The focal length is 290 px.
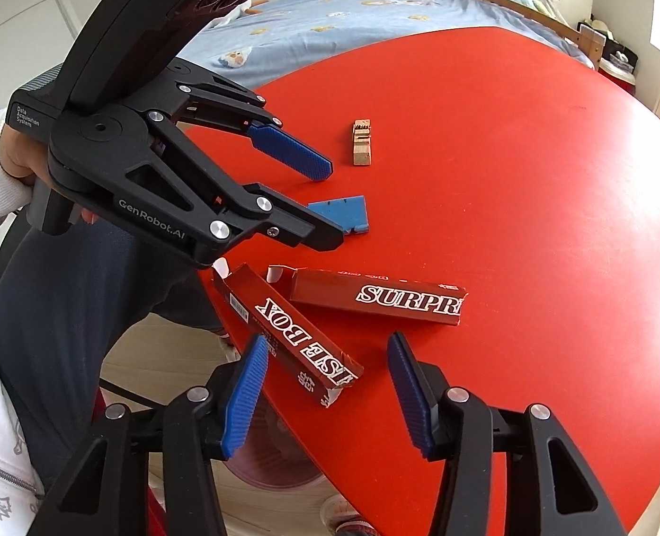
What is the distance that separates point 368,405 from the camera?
0.12 metres

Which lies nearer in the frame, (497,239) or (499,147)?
(497,239)

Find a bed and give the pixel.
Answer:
[350,12]

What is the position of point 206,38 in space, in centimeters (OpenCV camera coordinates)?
(-52.8, -99.5, 88.0)

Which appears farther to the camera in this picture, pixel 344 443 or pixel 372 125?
pixel 372 125

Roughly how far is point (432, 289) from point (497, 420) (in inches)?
2.62

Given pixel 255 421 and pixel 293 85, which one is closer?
pixel 293 85

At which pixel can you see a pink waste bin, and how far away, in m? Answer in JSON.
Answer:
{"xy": [274, 462], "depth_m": 0.420}

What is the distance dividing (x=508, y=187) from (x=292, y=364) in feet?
0.57

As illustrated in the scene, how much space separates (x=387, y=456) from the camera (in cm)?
10.4

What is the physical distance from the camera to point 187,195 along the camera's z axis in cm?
8.9

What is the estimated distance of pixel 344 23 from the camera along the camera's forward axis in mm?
602

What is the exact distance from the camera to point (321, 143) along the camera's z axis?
21.3cm

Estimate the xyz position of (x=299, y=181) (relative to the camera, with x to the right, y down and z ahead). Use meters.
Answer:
(-0.020, -0.059, 0.193)

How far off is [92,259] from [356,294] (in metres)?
0.26

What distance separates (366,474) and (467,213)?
0.15 metres

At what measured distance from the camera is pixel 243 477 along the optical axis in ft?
1.04

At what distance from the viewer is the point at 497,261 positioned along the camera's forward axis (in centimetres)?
14.1

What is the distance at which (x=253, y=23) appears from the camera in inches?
33.72
